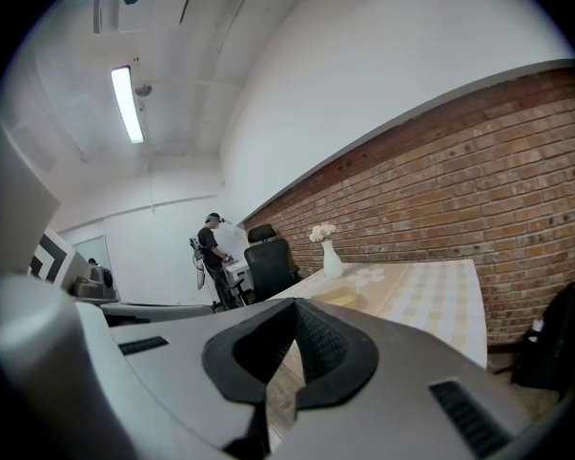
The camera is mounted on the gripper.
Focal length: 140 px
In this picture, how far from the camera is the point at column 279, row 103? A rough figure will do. I'd estimate 3 ft.
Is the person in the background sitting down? No, they're standing.
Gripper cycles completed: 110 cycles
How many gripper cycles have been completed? The gripper has completed 110 cycles.
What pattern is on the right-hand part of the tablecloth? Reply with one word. Checkered
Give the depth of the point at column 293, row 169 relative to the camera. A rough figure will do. Its depth is about 4 ft.
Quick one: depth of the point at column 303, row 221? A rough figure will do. It's about 5 ft away.
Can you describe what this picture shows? A wide-angle view past a dark gripper shows a room with a cloth-covered table holding a vase of flowers, a brick and white wall, a black office chair and a person standing in the background.
